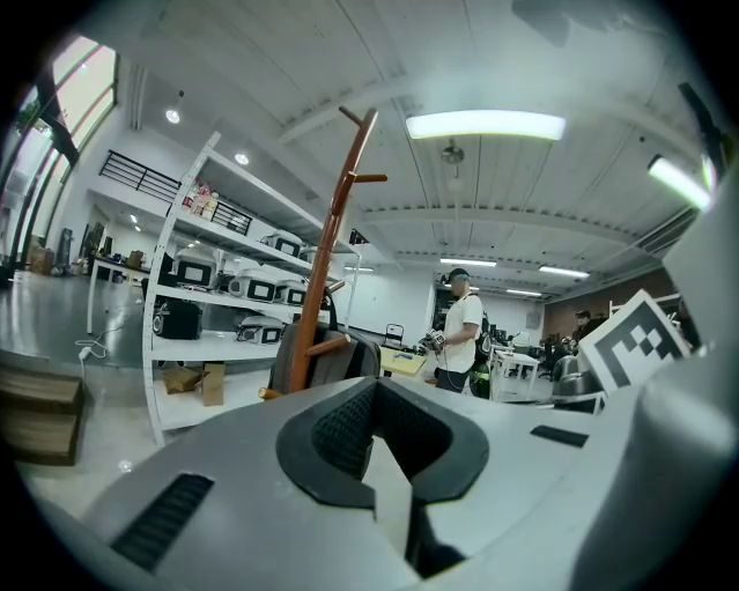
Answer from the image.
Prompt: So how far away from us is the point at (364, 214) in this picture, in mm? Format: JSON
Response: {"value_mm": 3126}

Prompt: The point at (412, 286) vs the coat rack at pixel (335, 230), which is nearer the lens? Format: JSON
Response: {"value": "coat rack at pixel (335, 230)"}

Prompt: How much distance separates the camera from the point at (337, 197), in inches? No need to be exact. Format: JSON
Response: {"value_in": 12}

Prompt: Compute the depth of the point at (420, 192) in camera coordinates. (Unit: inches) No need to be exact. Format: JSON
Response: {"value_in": 90}

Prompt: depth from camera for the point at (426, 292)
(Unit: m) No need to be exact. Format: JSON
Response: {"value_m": 4.96}

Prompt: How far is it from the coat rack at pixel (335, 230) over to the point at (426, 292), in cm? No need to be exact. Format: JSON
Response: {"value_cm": 494}

